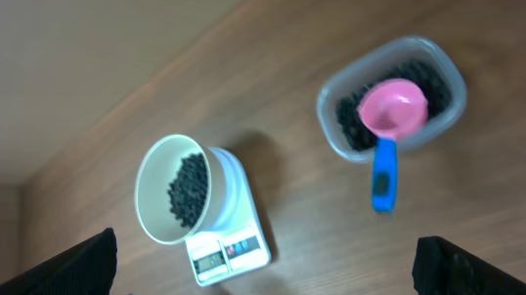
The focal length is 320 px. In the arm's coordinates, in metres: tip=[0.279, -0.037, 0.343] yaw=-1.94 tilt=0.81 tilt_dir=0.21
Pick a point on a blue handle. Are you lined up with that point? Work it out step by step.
Blue handle: pixel (385, 159)
Going straight down, the gripper lands at: (413, 217)
Gap right in the picture ≈ -0.014 m
Gap up in the picture ≈ 0.063 m
Picture right, in the arm's axes = (cos(yaw), sin(yaw)) = (cos(-1.94), sin(-1.94)) = (-0.361, -0.933)
Picture up, in the arm's axes = (-sin(yaw), cos(yaw)) = (0.933, -0.361)
Move = gap right × picture right + gap up × picture up = -0.014 × (-0.361, -0.933) + 0.063 × (0.933, -0.361) = (0.064, -0.010) m
Target = tip + move = (0.279, -0.037) + (0.064, -0.010) = (0.343, -0.047) m
Length of the move = √(0.064² + (-0.010)²) = 0.065 m
Lined up (within 0.02 m)? 0.065 ≥ 0.02, so no
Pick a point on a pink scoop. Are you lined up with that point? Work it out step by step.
Pink scoop: pixel (392, 109)
Going straight down, the gripper lands at: (413, 217)
Gap right in the picture ≈ -0.009 m
Gap up in the picture ≈ 0.132 m
Picture right, in the arm's axes = (cos(yaw), sin(yaw)) = (cos(-1.94), sin(-1.94)) = (-0.361, -0.933)
Picture up, in the arm's axes = (-sin(yaw), cos(yaw)) = (0.933, -0.361)
Move = gap right × picture right + gap up × picture up = -0.009 × (-0.361, -0.933) + 0.132 × (0.933, -0.361) = (0.126, -0.039) m
Target = tip + move = (0.279, -0.037) + (0.126, -0.039) = (0.405, -0.076) m
Length of the move = √(0.126² + (-0.039)²) = 0.132 m
Lined up (within 0.02 m)? 0.132 ≥ 0.02, so no
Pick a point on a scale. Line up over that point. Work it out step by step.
Scale: pixel (227, 248)
Going straight down, the gripper lands at: (413, 217)
Gap right in the picture ≈ -0.281 m
Gap up in the picture ≈ -0.055 m
Picture right, in the arm's axes = (cos(yaw), sin(yaw)) = (cos(-1.94), sin(-1.94)) = (-0.361, -0.933)
Picture up, in the arm's axes = (-sin(yaw), cos(yaw)) = (0.933, -0.361)
Move = gap right × picture right + gap up × picture up = -0.281 × (-0.361, -0.933) + (-0.055) × (0.933, -0.361) = (0.050, 0.282) m
Target = tip + move = (0.279, -0.037) + (0.050, 0.282) = (0.329, 0.245) m
Length of the move = √(0.050² + 0.282²) = 0.286 m
Lined up before the move (within 0.02 m)? 0.286 ≥ 0.02, so no
